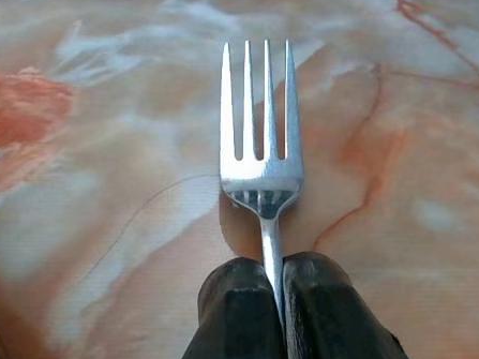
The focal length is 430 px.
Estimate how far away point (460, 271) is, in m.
0.11
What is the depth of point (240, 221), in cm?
12.4
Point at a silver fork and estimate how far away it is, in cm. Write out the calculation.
Location: (264, 185)
Edge pixels: (221, 182), (302, 182)
Apparent span = 302 - 221 = 81 px
Actual span ≈ 2.5 cm
Depth = focal length × actual span / apparent span = 430 × 2.5 / 81 = 13.3 cm
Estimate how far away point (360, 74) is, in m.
0.16
